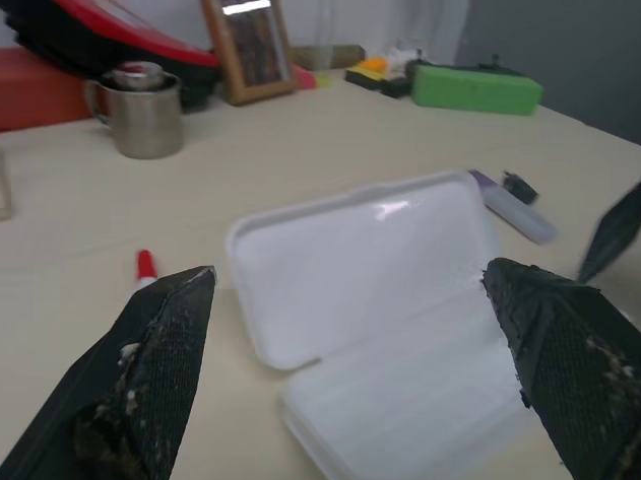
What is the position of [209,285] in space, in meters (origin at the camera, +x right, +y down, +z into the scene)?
(-0.027, 0.011, 0.099)

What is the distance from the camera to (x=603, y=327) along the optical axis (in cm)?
6.5

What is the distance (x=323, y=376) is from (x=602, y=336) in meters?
0.180

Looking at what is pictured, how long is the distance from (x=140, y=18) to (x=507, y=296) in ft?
1.961

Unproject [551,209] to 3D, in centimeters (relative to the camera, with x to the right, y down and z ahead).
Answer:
(23.9, -3.2, 41.3)

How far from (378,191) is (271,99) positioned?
15.79 inches

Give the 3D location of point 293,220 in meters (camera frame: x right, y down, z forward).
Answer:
(-0.017, -0.012, 0.243)

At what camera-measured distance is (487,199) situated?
0.411 metres

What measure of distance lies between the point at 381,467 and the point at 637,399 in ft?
0.535

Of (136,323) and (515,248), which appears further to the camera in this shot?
(515,248)

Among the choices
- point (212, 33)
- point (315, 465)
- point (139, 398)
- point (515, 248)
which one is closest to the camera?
point (139, 398)

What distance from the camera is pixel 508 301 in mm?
91

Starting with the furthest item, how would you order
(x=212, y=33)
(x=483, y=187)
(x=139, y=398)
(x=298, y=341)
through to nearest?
(x=212, y=33) → (x=483, y=187) → (x=298, y=341) → (x=139, y=398)

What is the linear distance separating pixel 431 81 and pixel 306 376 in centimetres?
54.9

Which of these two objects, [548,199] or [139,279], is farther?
[548,199]

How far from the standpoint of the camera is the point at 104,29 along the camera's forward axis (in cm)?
39.4

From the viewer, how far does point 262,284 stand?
0.773ft

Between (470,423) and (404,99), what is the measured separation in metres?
0.565

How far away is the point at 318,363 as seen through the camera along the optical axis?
0.235 metres

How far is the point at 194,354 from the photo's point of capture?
0.085 meters

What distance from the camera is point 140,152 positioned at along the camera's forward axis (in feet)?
1.362

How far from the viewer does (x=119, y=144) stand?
1.373ft

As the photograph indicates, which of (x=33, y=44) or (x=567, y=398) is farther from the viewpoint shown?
(x=33, y=44)
